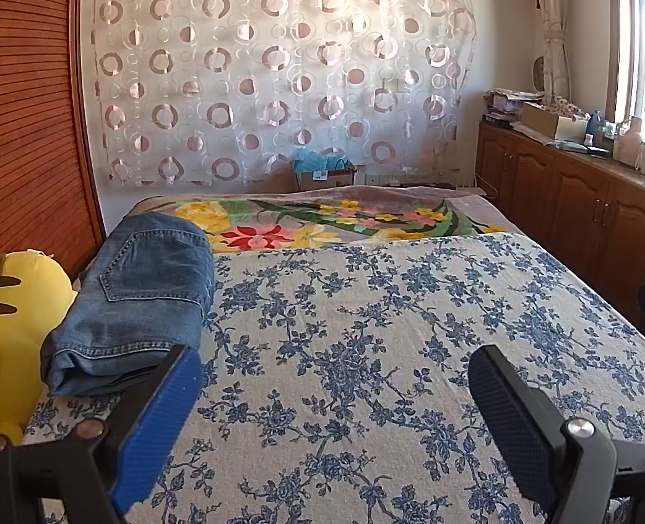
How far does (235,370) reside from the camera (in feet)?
1.138

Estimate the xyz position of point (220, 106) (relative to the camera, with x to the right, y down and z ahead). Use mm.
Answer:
(-576, -859, 1938)

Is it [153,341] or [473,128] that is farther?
[473,128]

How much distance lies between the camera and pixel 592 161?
4.444 feet

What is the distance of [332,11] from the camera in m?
1.762

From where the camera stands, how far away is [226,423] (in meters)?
0.291

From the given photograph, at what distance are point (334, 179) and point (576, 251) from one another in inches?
50.83

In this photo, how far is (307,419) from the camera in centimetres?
29.8

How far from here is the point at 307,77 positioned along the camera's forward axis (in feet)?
6.359

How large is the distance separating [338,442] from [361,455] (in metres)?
0.022

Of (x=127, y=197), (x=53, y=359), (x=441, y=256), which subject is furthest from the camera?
(x=127, y=197)

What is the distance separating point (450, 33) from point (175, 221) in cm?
210.6

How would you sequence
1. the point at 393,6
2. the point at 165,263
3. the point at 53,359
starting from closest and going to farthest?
the point at 53,359 → the point at 165,263 → the point at 393,6

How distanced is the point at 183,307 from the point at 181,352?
26.8 centimetres

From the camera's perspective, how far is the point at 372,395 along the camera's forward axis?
12.58 inches

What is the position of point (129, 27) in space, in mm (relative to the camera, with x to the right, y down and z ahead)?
(-1090, -1284, 1621)

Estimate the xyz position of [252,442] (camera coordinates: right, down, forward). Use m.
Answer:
(-0.056, 0.143, 0.276)

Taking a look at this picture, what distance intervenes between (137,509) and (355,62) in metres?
2.171

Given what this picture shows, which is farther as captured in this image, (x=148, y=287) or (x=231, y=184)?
(x=231, y=184)

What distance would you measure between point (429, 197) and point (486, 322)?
1.216 meters

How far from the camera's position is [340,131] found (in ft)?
6.923

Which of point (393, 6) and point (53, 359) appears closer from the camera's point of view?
point (53, 359)

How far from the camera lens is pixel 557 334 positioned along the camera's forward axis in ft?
1.218
